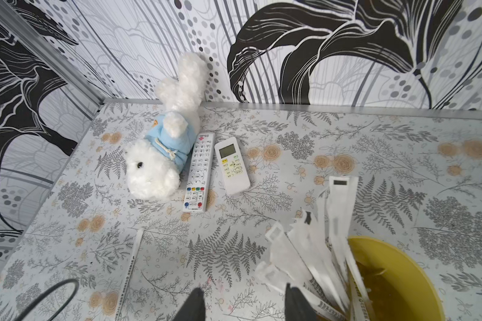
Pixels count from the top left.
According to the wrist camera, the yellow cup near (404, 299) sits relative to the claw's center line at 11.4 centimeters down.
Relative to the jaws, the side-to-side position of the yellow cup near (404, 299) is 17.0 centimeters to the right.
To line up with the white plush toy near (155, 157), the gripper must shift left.
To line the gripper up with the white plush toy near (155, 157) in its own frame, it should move 18.0 centimeters to the left and 5.2 centimeters down.
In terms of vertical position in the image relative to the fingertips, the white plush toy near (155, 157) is further up.
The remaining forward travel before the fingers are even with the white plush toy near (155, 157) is 31.9 centimeters.
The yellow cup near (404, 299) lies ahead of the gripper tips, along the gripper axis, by 8.2 centimeters.
